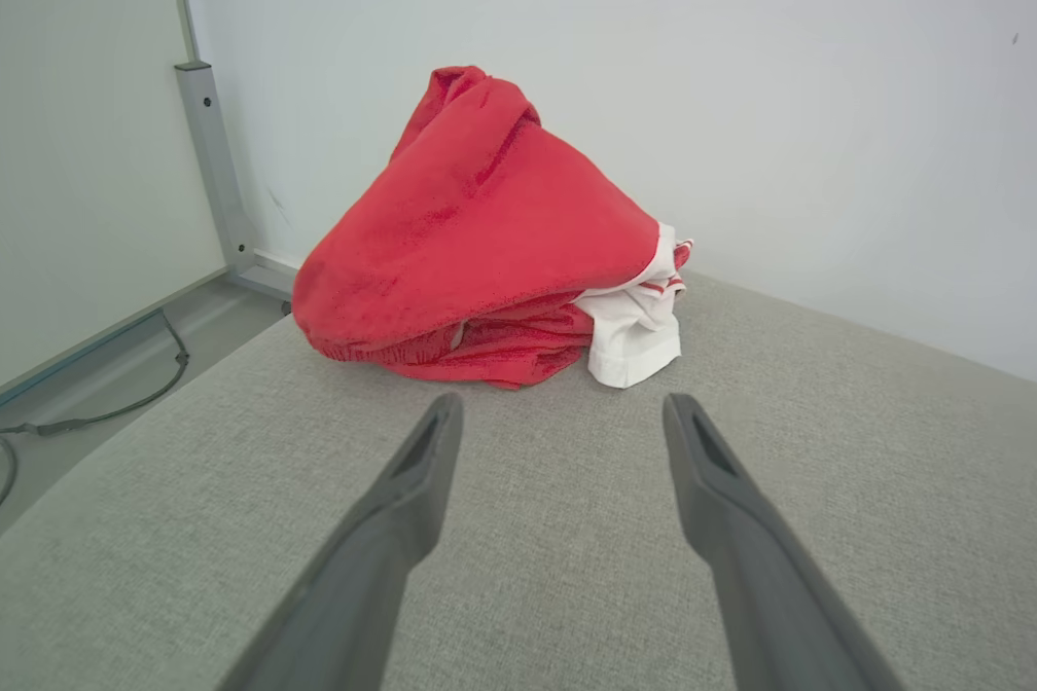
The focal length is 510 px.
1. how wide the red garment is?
5.4 inches or so.
